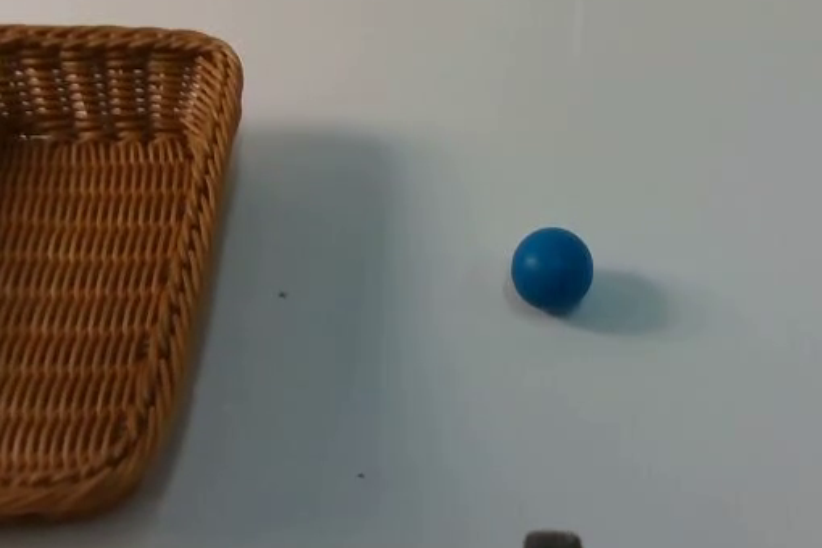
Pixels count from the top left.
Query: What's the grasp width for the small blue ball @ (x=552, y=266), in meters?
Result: ~0.042 m
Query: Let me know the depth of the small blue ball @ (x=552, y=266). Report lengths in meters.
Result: ~0.498 m
